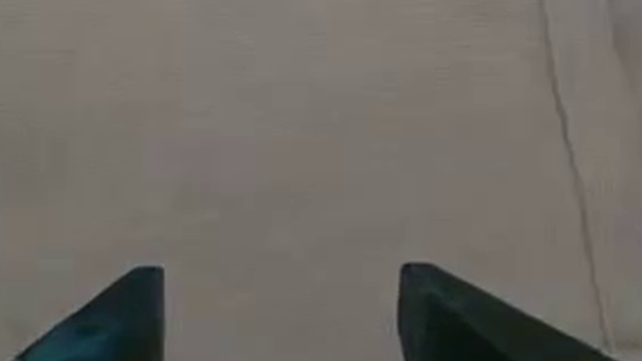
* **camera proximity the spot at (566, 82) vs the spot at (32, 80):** The spot at (32, 80).
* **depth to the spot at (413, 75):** 6 inches.
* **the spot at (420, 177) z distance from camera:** 6 inches.
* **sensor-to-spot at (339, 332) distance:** 6 inches.
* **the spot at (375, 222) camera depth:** 6 inches.
